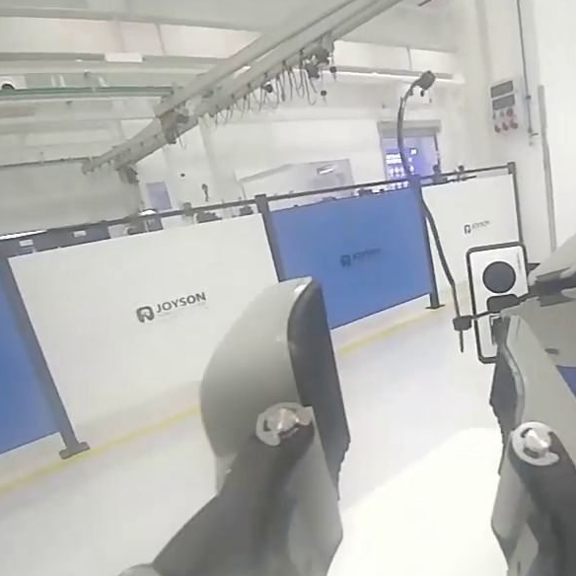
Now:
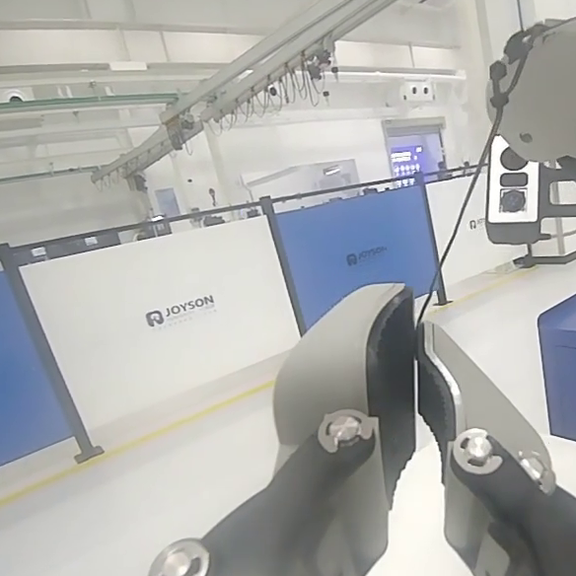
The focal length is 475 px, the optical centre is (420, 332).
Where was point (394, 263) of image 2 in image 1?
[387, 265]
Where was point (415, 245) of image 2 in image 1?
[409, 247]
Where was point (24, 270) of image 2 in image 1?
[13, 262]
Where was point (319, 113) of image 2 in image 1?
[315, 112]
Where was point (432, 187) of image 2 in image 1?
[427, 191]
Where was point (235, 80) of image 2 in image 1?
[232, 76]
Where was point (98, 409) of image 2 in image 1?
[85, 405]
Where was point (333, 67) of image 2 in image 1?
[332, 67]
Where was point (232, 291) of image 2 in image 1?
[224, 289]
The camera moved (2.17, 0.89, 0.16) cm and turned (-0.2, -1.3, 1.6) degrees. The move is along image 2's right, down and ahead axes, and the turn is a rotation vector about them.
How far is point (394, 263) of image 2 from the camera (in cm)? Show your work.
Same point in image 1: (387, 265)
Lens distortion: small
Without the rotation = (387, 265) rotated by (0.2, 1.3, -1.6) degrees = (396, 264)
Parallax in x = 396 - 394 = 2 px, too small to triangulate
Depth by eye ~ 395.7 cm
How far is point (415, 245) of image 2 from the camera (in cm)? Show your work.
Same point in image 1: (409, 247)
Lens distortion: small
Without the rotation = (409, 247) rotated by (0.2, 1.3, -1.6) degrees = (417, 246)
Parallax in x = 417 - 415 = 2 px, too small to triangulate
Depth by eye ~ 407.9 cm
